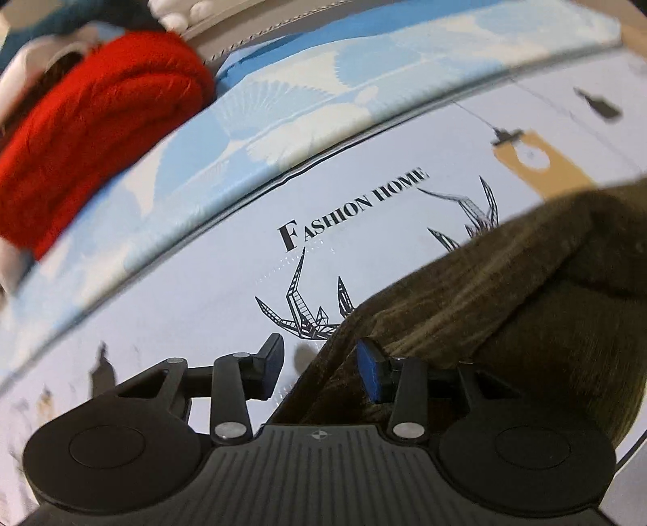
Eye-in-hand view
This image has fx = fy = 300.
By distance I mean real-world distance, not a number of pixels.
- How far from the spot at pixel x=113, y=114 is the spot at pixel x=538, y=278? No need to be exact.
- About 22 inches, straight-line.
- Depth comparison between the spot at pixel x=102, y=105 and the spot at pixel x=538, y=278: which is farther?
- The spot at pixel x=102, y=105 lies farther out.
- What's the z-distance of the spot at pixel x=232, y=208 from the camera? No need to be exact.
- Looks like 11 inches.
